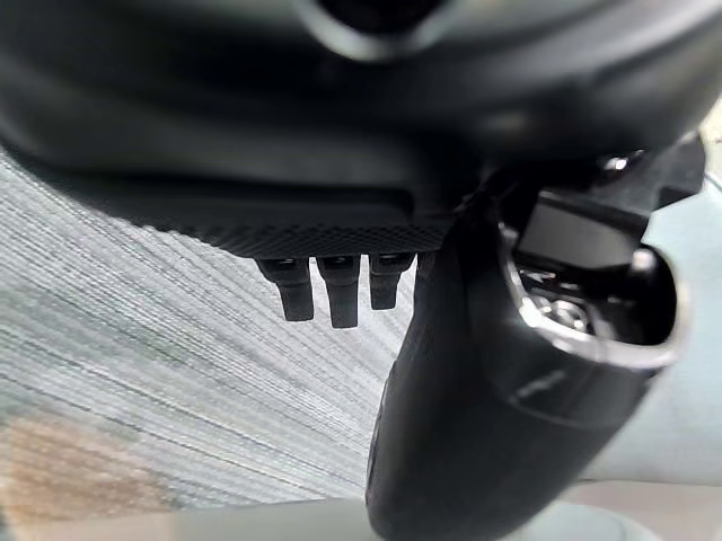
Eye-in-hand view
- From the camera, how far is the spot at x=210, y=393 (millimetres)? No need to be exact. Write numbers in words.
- Two hundred ninety-eight millimetres.
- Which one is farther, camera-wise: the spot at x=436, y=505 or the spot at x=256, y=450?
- The spot at x=256, y=450.
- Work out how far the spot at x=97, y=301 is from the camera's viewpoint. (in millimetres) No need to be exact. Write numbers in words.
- Two hundred forty millimetres.
